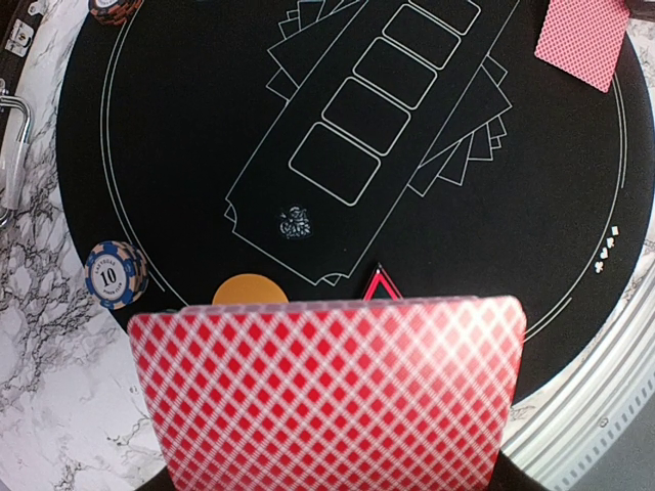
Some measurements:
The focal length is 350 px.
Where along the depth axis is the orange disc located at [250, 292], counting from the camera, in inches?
7.9
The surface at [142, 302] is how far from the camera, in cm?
20.1
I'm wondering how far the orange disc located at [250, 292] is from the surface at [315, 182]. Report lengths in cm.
7.5
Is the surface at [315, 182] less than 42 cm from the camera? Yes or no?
yes
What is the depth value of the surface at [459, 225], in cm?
20.2
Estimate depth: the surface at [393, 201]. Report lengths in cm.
20.0
